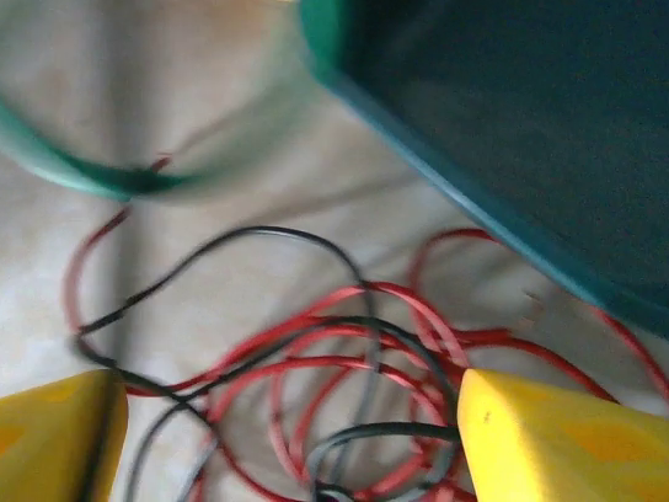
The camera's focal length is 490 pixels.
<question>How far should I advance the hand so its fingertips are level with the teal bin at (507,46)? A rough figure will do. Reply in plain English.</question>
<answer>The teal bin is 116 mm ahead.</answer>
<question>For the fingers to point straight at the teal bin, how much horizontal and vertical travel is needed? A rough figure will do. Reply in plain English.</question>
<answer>Shift 79 mm to the right and 50 mm up.</answer>
